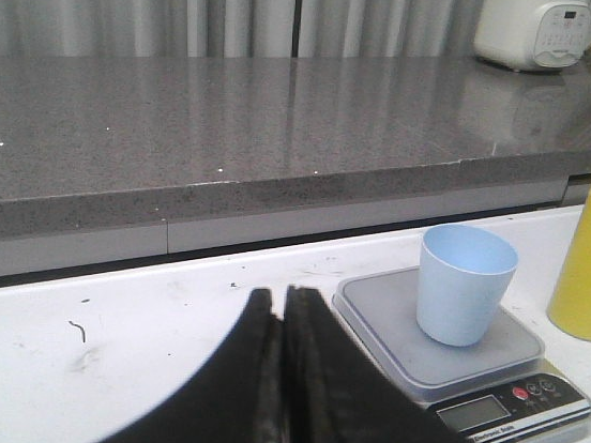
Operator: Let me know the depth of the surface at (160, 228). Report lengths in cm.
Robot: 57.2 centimeters
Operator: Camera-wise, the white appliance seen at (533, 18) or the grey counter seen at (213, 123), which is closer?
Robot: The grey counter
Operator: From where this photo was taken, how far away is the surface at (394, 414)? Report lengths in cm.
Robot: 7.2 centimeters
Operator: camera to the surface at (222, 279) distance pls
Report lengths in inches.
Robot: 22.5 inches
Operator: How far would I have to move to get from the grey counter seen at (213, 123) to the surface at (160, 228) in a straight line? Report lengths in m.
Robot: 0.221 meters
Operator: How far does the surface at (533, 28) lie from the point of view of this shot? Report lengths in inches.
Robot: 44.7 inches
